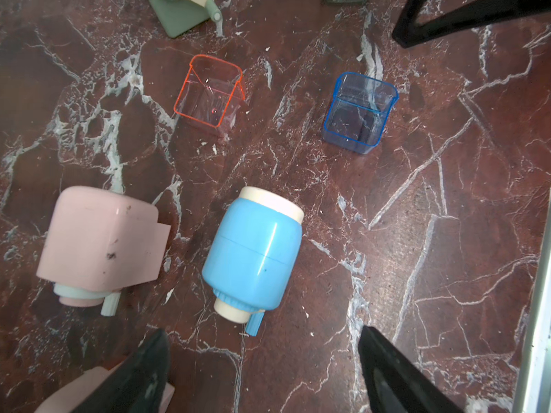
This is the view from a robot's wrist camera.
The horizontal offset in the image from the tool tip to the small pink sharpener located at (104, 244) is 0.108 m to the left.
The remaining forward travel before the fingers are even with the small pink sharpener located at (104, 244) is 0.066 m.
